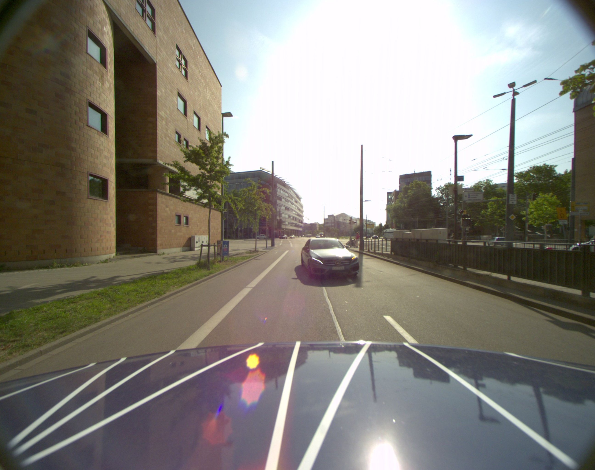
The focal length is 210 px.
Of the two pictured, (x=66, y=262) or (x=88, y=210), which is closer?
(x=66, y=262)

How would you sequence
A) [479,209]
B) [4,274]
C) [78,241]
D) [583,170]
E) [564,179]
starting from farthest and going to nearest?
[479,209] → [564,179] → [583,170] → [78,241] → [4,274]

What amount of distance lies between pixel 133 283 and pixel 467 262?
35.6 feet

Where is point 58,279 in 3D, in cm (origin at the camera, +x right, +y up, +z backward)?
(-823, -145, -716)

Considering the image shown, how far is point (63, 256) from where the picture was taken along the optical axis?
8.78 metres

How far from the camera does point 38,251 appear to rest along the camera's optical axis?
8174 mm

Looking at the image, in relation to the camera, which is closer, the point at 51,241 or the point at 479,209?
the point at 51,241

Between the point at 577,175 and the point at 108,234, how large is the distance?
53303mm

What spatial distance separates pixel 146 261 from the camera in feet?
39.5

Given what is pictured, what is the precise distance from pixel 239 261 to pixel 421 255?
33.1ft

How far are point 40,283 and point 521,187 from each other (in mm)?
81107

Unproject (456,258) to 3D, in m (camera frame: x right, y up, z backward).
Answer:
(5.30, -0.72, -7.00)

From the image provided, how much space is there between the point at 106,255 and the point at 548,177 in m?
80.2

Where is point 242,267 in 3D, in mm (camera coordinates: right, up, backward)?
(-3079, -1639, -11408)

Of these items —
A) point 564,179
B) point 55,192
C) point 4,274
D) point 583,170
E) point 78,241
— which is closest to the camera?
point 4,274

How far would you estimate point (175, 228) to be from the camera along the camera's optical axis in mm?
16254

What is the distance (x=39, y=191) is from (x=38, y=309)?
6.71 m

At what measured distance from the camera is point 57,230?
860 cm

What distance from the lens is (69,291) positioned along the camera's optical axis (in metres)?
5.82

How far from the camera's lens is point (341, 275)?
852cm

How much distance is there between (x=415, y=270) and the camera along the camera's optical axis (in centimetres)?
879

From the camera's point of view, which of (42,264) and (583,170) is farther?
(583,170)

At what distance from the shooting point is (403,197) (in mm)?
76934
